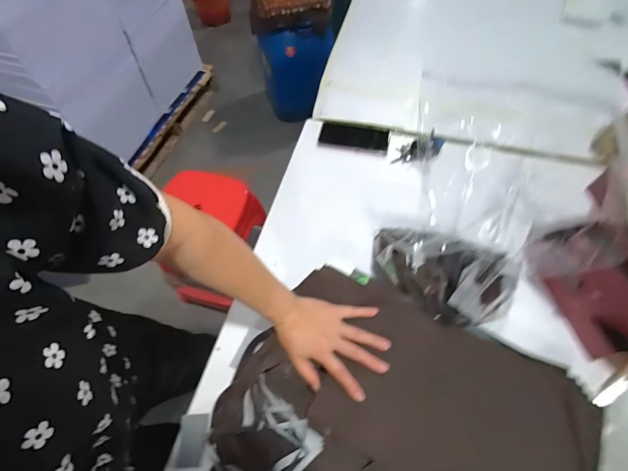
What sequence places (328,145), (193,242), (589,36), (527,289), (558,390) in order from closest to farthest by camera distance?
(193,242)
(558,390)
(527,289)
(328,145)
(589,36)

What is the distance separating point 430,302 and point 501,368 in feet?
0.45

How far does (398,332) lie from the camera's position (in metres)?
0.54

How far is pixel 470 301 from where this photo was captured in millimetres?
517

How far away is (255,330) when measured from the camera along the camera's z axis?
578 mm

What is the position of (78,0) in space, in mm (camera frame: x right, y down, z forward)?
(-872, -872, 1222)

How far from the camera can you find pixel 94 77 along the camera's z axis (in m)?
1.42

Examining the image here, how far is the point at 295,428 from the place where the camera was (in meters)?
0.45

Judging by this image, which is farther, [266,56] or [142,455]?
[266,56]

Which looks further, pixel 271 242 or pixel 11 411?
pixel 271 242

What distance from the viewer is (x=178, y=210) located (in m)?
0.34

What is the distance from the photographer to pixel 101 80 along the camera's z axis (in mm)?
1443

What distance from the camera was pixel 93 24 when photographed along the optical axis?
1.29 m

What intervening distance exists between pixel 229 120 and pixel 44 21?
2.888ft

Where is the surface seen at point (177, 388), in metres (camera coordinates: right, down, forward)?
(-0.272, 0.305, 0.656)

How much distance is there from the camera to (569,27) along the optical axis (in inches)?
44.61

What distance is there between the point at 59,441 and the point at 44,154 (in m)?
0.18

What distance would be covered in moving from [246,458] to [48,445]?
31.1cm

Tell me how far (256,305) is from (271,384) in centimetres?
14.5

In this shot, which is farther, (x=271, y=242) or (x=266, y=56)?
(x=266, y=56)

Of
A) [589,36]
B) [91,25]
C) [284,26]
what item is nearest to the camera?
[589,36]

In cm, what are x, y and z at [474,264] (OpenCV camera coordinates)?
(25.0, 4.4, 51.3)

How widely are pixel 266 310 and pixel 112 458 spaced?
22.1cm
